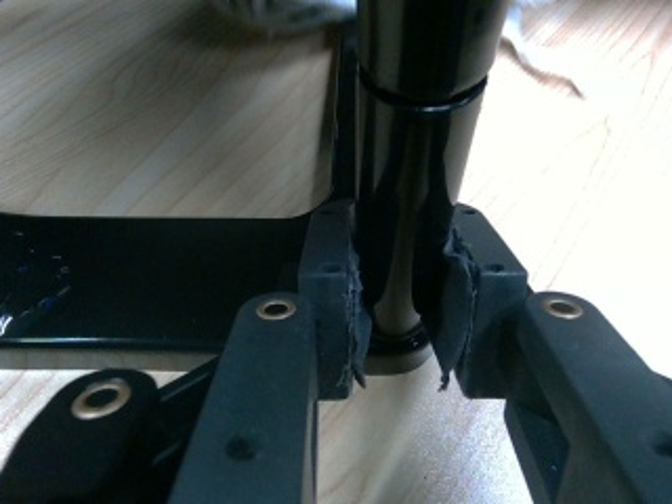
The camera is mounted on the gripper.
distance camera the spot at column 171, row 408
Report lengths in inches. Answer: Roughly 2.6 inches.
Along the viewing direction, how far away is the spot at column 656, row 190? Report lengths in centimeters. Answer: Maybe 14.0 centimeters.
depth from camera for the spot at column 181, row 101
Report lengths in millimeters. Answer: The spot at column 181, row 101 sits about 173 millimeters away.
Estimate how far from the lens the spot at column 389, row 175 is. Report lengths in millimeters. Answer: That's 72 millimeters.
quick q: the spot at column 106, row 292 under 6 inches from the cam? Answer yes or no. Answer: yes
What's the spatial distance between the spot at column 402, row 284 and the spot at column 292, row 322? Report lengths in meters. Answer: approx 0.026 meters
